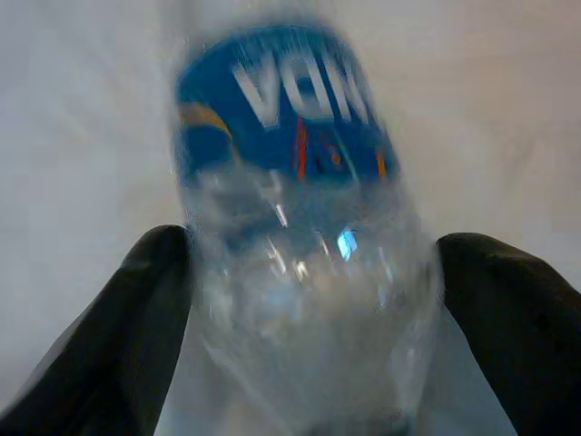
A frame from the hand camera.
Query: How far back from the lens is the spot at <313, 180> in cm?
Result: 8.3
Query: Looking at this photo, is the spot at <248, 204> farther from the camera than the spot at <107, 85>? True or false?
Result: False.
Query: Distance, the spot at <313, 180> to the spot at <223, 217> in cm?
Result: 2.2
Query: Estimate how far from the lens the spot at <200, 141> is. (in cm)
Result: 9.1
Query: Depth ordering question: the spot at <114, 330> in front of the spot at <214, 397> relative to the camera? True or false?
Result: True.
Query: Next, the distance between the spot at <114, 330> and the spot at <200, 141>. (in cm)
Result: 4.9
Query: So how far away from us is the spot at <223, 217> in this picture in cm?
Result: 8.5
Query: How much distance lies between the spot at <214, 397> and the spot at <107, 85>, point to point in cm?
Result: 14.0
